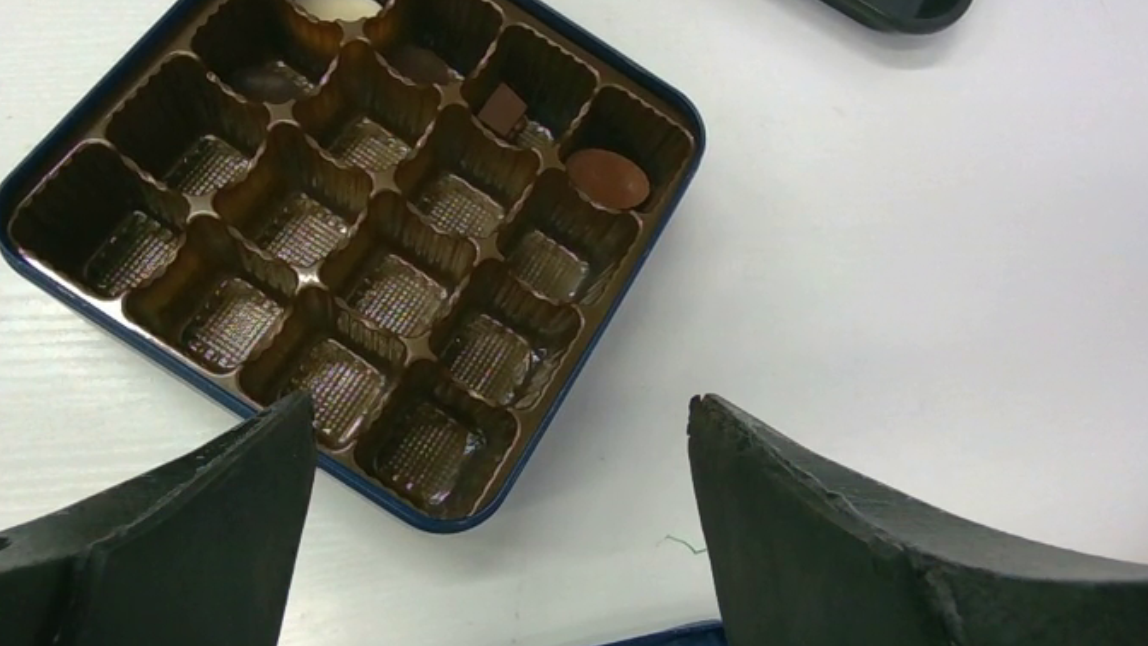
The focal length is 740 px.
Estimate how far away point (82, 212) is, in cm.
25.5
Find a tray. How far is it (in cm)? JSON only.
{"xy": [286, 207], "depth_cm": 28.9}
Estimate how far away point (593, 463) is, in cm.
29.4
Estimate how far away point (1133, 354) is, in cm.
35.2
